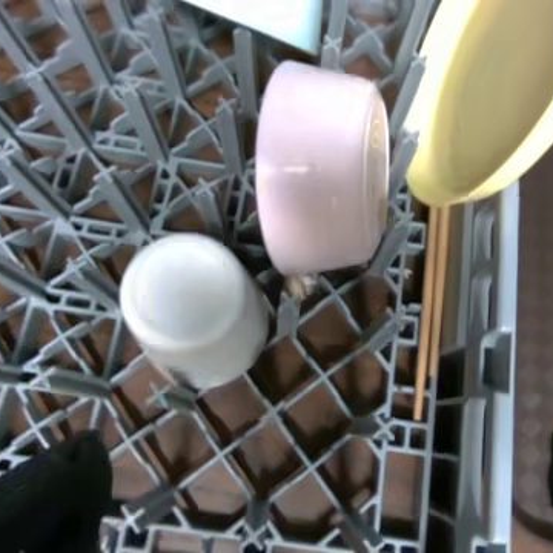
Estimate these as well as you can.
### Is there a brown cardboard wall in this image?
No.

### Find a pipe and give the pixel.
This image doesn't seem to have a pipe in it.

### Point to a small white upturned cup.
x=194, y=312

